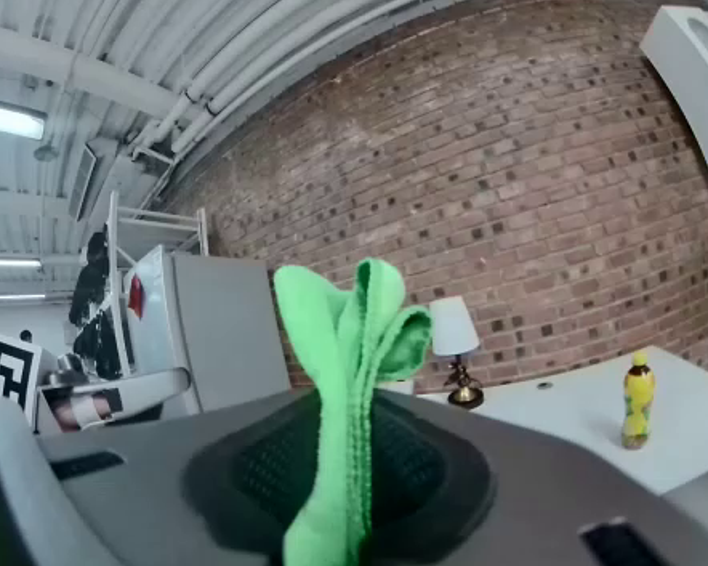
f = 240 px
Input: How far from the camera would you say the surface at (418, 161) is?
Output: 94.1 centimetres
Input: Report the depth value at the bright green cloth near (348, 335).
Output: 10.2 centimetres
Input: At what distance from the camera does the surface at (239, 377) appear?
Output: 92.4 centimetres
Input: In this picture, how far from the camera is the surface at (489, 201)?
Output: 83.5 centimetres
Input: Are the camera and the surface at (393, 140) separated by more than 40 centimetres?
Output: yes
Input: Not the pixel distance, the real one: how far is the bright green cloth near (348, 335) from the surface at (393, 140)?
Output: 112.0 centimetres
